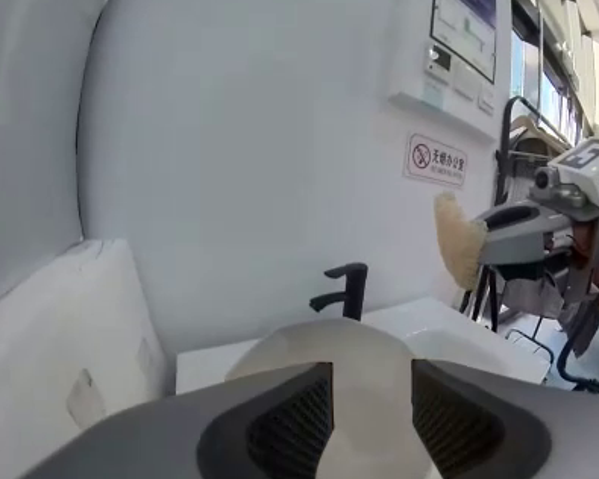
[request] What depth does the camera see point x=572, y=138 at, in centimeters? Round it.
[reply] around 124 centimeters
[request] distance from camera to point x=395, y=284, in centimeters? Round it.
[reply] around 60 centimeters
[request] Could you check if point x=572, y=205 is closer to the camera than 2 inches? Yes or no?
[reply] no
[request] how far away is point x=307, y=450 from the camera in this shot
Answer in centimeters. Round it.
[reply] around 7 centimeters
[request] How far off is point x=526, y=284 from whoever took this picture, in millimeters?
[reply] around 613 millimeters
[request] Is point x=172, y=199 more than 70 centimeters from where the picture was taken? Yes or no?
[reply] no
